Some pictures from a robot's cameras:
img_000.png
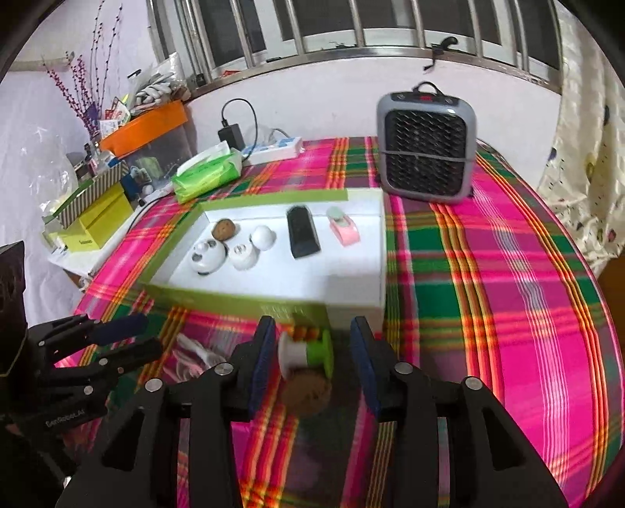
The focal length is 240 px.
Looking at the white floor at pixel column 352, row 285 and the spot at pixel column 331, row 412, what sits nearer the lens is the spot at pixel column 331, row 412.
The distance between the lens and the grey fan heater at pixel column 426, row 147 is 21.7cm.
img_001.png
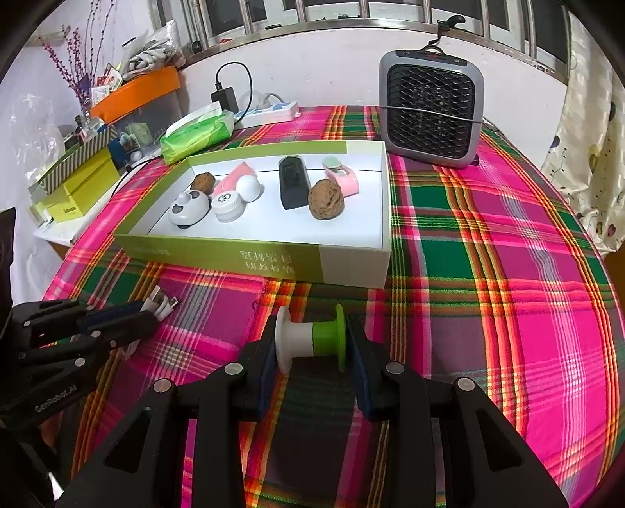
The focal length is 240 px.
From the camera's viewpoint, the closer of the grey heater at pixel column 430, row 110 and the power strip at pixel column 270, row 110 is the grey heater.
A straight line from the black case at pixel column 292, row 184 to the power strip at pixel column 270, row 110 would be 31.4cm long.
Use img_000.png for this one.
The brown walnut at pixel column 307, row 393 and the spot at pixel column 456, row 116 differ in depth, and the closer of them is the brown walnut at pixel column 307, row 393.
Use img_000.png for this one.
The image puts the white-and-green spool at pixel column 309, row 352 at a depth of 14.2cm.
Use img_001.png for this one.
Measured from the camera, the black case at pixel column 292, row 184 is 19.9cm away.
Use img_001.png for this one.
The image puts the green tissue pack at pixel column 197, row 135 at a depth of 35.0cm.
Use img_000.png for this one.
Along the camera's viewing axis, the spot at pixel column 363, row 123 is 49.2cm out.
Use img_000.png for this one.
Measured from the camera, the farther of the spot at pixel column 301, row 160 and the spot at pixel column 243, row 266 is the spot at pixel column 301, row 160.
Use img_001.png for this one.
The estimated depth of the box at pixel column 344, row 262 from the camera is 13.0cm.
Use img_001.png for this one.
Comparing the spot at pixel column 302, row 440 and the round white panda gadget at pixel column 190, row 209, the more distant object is the round white panda gadget at pixel column 190, row 209.
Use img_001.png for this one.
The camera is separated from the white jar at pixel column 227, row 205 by 19.6cm.
